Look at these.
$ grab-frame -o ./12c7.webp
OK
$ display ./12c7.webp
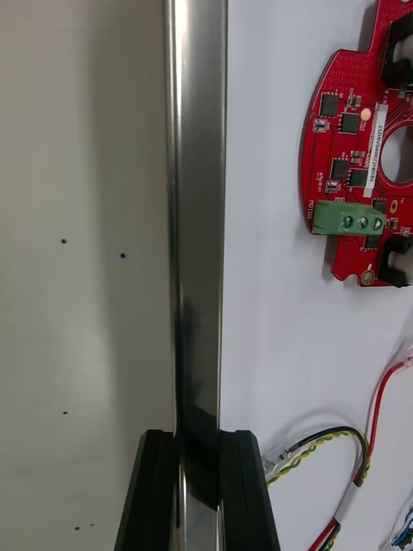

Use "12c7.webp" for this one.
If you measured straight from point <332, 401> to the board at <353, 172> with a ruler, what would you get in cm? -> ~10.8 cm
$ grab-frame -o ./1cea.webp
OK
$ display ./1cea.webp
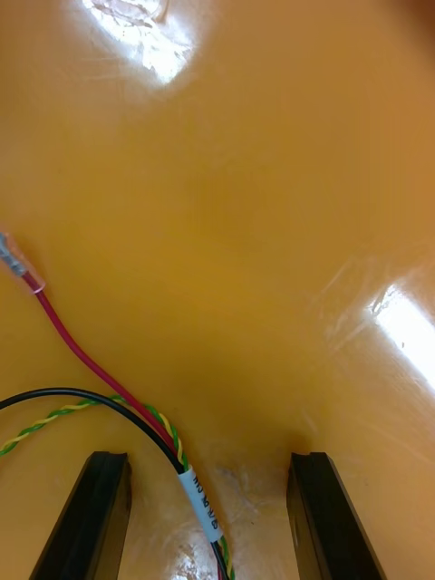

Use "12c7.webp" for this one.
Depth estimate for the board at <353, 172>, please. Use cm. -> ~12.8 cm
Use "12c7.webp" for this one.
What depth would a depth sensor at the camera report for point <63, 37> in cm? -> ~9.1 cm
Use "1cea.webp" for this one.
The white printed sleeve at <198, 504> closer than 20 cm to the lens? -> yes
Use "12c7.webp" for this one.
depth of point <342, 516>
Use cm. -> ~20.2 cm
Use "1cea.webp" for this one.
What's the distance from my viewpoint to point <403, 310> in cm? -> ~9.6 cm
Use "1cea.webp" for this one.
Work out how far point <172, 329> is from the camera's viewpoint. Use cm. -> ~9.6 cm
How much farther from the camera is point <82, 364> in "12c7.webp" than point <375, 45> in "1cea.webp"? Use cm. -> 3.7 cm
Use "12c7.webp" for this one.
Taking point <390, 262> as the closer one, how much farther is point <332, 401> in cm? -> ~2.4 cm
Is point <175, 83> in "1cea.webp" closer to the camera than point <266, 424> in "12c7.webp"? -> yes
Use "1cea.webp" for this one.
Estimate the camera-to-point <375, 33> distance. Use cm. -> ~8.4 cm
